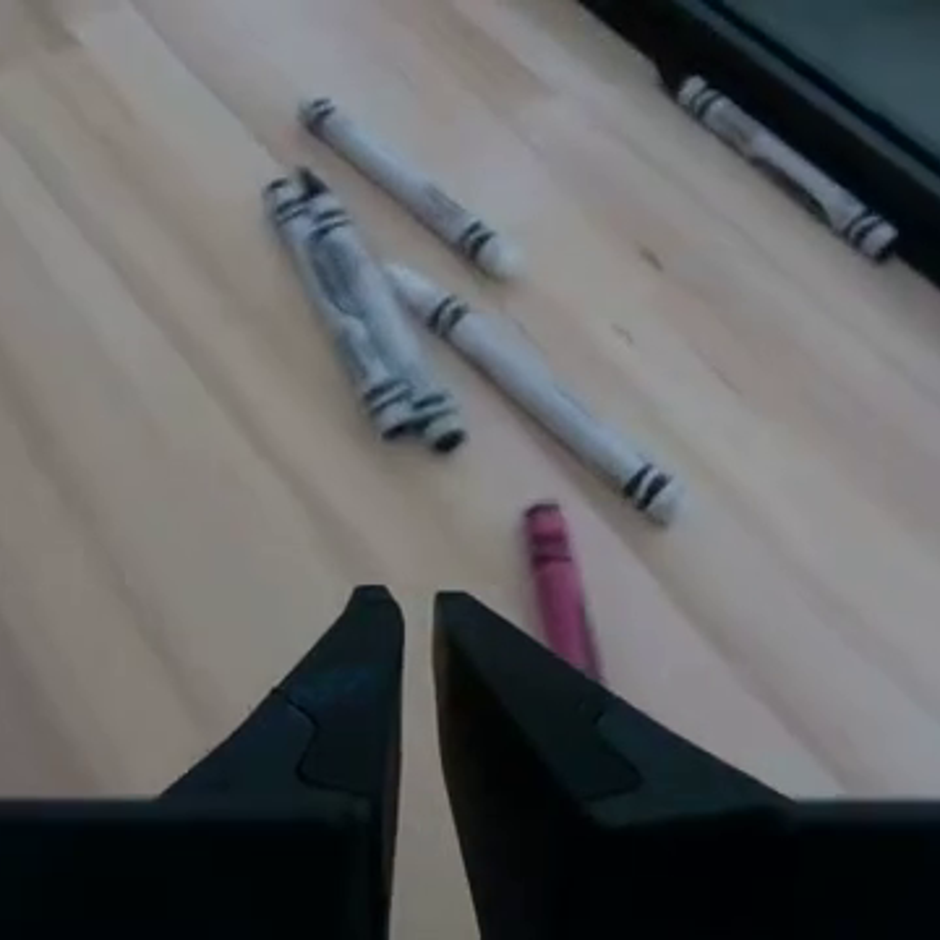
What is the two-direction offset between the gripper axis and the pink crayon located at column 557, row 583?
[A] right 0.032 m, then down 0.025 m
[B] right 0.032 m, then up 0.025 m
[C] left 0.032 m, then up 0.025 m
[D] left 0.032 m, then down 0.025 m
A
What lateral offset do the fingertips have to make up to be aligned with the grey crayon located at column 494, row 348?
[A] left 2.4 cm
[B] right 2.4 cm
B
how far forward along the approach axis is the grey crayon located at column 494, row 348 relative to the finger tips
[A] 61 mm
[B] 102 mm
B
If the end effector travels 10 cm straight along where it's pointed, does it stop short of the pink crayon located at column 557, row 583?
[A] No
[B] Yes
A
